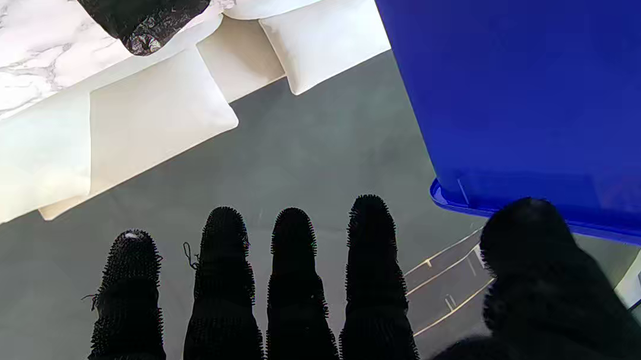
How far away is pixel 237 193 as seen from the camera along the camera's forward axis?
0.56m

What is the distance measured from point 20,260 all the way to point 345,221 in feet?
1.75

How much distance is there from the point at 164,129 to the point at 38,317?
0.33 m

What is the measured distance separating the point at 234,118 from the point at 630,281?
1.15 meters

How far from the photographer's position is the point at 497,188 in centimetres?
19.6

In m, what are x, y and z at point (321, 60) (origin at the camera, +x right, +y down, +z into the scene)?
(0.002, -0.229, 0.622)

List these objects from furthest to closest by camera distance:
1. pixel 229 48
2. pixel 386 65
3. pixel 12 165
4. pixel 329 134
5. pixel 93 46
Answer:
pixel 386 65, pixel 329 134, pixel 229 48, pixel 12 165, pixel 93 46

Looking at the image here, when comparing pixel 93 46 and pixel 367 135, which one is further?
pixel 367 135

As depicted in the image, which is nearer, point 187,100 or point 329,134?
point 187,100

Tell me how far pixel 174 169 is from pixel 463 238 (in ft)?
2.01

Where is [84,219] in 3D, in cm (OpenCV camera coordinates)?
(-35.6, 5.9, 46.0)

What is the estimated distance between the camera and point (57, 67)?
0.29m

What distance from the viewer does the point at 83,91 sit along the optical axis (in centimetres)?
45.0

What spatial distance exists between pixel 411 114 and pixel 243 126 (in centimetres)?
37.2

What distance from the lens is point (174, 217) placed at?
0.51 metres

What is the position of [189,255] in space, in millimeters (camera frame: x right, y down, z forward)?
(-217, 125, 523)

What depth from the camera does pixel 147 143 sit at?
0.49 metres

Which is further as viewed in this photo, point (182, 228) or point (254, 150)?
point (254, 150)

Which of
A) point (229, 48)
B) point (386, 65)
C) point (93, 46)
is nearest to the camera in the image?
point (93, 46)

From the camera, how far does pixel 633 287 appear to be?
3.191 ft

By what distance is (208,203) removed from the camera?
534mm

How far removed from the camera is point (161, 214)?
504mm

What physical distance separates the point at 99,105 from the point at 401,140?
1.856 ft
